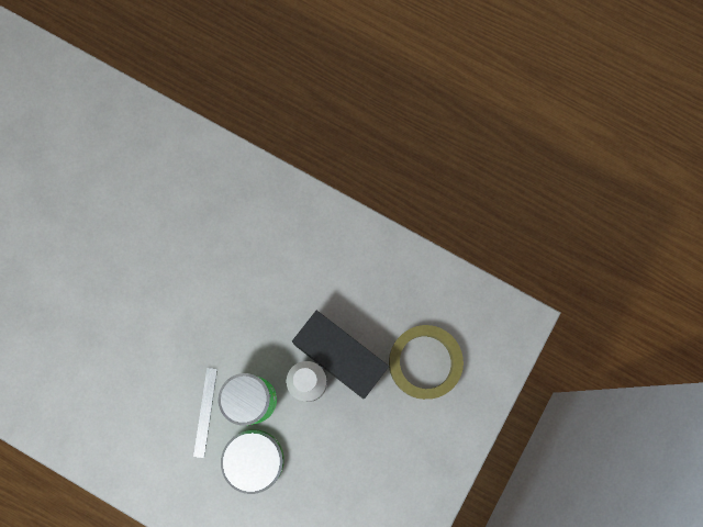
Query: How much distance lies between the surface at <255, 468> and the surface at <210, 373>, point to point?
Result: 6 inches
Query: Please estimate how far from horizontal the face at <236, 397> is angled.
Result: 0°
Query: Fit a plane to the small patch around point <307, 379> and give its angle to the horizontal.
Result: 0°
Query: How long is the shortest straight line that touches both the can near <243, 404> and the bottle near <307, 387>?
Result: 1 inch
